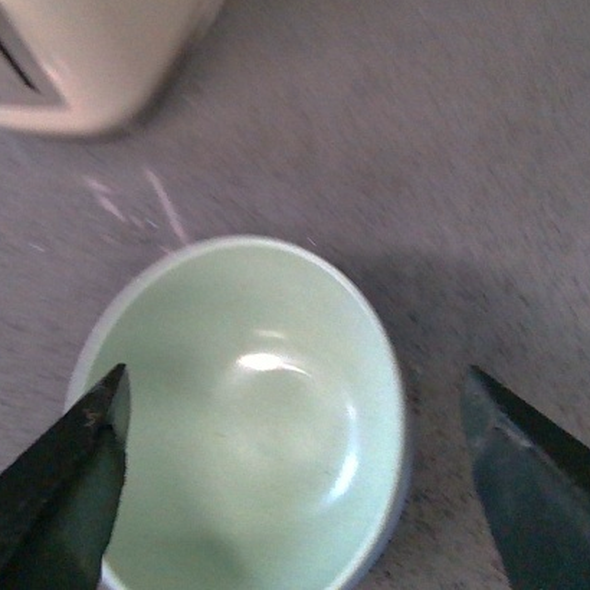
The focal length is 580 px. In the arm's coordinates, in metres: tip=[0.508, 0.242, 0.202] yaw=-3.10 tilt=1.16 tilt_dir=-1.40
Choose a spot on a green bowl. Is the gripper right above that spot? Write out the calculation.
Green bowl: pixel (268, 478)
Spot straight below the gripper: (367, 538)
Gap right in the picture ≈ -0.041 m
Gap up in the picture ≈ 0.026 m
Picture right, in the arm's axes = (cos(yaw), sin(yaw)) = (cos(-3.10), sin(-3.10)) = (-0.999, -0.042)
Picture up, in the arm's axes = (-sin(yaw), cos(yaw)) = (0.042, -0.999)
Move = gap right · picture right + gap up · picture up = -0.041 · (-0.999, -0.042) + 0.026 · (0.042, -0.999) = (0.042, -0.024) m
Goal = tip + move = (0.508, 0.242) + (0.042, -0.024) = (0.550, 0.218) m
Distance to move = √(0.042² + (-0.024)²) = 0.048 m
Lined up (within 0.02 m)? 0.048 ≥ 0.02, so no
